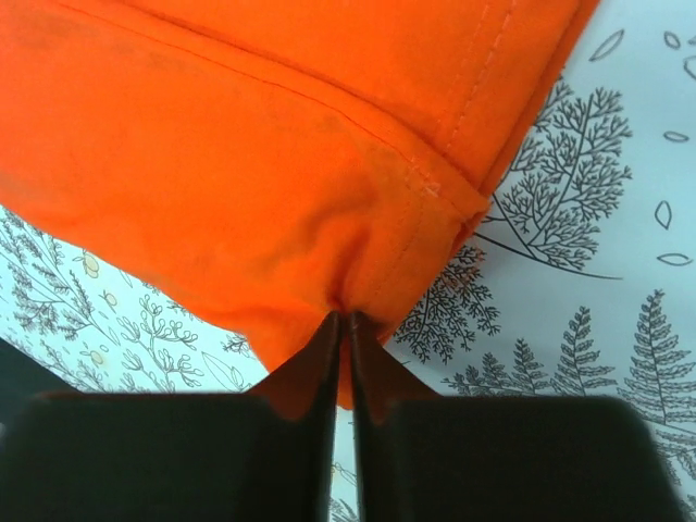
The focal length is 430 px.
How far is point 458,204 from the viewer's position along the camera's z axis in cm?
11.4

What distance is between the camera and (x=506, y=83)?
100 mm

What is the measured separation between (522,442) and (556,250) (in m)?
0.10

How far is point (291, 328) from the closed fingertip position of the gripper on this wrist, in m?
0.02

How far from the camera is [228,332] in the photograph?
0.614 ft

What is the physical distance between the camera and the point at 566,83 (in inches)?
3.89

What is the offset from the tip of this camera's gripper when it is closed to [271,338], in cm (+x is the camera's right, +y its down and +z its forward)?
(-2.7, 0.8, 1.1)

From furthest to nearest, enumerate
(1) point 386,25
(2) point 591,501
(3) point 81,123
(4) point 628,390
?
(3) point 81,123
(4) point 628,390
(1) point 386,25
(2) point 591,501

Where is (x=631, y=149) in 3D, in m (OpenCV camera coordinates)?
(0.066, -0.027, 0.099)

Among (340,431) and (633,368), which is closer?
(633,368)

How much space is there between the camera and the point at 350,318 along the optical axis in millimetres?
136

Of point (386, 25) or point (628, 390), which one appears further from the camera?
point (628, 390)

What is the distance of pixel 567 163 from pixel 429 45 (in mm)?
45

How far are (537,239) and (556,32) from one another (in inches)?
2.00

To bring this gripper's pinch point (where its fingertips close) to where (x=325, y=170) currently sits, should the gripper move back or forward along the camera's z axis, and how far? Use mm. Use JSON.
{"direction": "back", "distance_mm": 24}

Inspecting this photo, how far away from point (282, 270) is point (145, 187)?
6.1cm

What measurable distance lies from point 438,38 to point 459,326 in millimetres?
84

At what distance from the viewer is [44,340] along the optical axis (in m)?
0.26

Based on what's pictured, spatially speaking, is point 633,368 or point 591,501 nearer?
point 591,501

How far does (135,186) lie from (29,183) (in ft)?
0.17

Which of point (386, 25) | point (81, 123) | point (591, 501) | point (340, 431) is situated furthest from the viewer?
point (340, 431)

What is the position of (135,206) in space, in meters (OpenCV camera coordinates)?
(-0.081, -0.023, 0.161)

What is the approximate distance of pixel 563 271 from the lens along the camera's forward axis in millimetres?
118

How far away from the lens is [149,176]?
0.15 meters

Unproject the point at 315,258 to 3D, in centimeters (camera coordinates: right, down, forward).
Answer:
(-1.1, -0.2, 13.9)

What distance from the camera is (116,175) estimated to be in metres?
0.16

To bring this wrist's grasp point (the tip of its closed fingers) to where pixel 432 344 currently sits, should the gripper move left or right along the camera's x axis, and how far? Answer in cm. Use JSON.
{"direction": "right", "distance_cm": 3.0}
